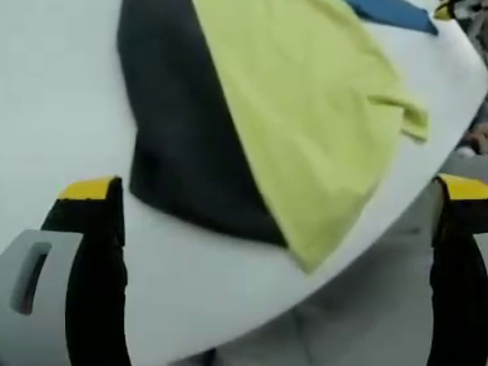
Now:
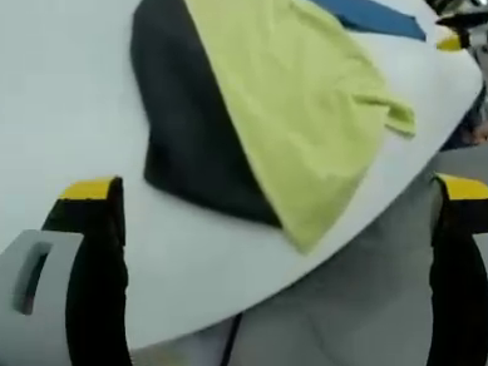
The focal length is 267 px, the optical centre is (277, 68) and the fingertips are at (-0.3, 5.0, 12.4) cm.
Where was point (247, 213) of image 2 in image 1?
[247, 231]
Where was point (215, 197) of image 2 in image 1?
[211, 213]
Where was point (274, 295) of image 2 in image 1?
[276, 317]
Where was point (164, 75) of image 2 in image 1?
[156, 65]
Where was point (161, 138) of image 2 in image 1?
[150, 142]
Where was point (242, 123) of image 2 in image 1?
[245, 123]
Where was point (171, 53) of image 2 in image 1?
[166, 37]
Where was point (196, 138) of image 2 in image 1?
[191, 140]
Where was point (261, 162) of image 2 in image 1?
[265, 169]
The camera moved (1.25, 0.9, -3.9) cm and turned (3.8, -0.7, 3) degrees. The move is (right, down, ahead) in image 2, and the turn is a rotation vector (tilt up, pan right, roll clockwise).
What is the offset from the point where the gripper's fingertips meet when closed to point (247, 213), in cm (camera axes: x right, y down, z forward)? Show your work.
Same point in image 1: (247, 231)
Lens distortion: too large to triangulate
Depth by eye ≈ 19.9 cm
Right of the camera ≈ -2.5 cm
Down from the camera ≈ 12.1 cm
Offset = (right, down, depth) - fingertips = (-2.5, 12.1, 19.9) - (-0.3, 5.0, 12.4) = (-2.2, 7.1, 7.5) cm
Would the fingertips close on that exact spot? no
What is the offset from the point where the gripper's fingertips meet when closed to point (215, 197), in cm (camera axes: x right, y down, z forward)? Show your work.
Same point in image 1: (211, 213)
Lens distortion: too large to triangulate
Depth by eye ≈ 19.3 cm
Right of the camera ≈ -5.0 cm
Down from the camera ≈ 10.4 cm
Offset = (right, down, depth) - fingertips = (-5.0, 10.4, 19.3) - (-0.3, 5.0, 12.4) = (-4.7, 5.4, 6.9) cm
Would the fingertips close on that exact spot? no
